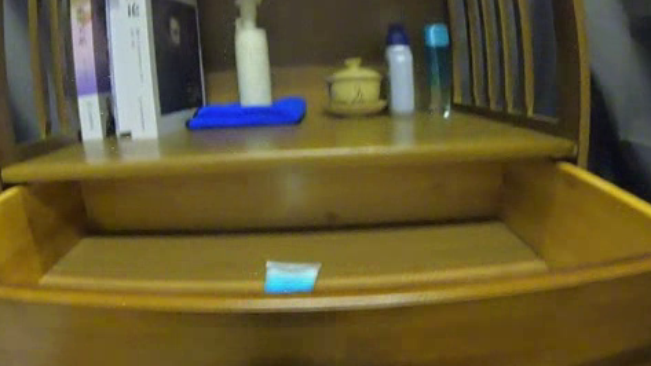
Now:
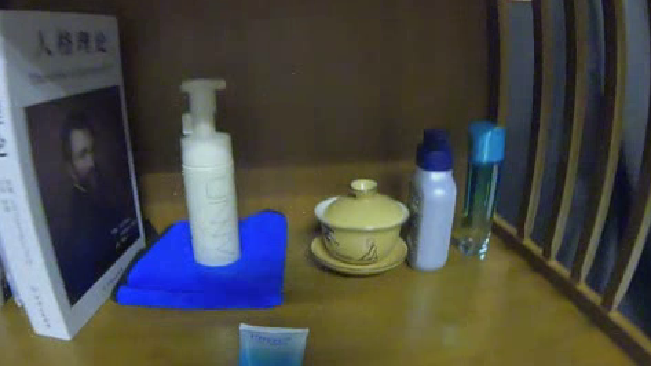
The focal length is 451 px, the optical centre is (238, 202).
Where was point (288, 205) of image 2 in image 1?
[305, 92]
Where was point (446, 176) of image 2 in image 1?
[405, 48]
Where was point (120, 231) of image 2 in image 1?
[192, 93]
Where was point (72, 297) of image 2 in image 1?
[163, 113]
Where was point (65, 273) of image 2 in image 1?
[161, 97]
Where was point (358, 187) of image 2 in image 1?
[349, 63]
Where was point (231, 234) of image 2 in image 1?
[266, 87]
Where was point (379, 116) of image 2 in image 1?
[367, 32]
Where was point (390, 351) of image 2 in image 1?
[367, 128]
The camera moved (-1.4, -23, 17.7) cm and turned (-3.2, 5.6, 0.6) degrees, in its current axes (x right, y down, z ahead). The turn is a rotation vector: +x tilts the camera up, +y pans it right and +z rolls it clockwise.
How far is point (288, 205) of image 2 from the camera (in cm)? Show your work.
In image 1: (305, 92)
Lens distortion: too large to triangulate
Estimated depth: about 48.0 cm
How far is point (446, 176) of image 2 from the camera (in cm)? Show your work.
In image 1: (405, 48)
Lens distortion: too large to triangulate
Estimated depth: about 33.9 cm
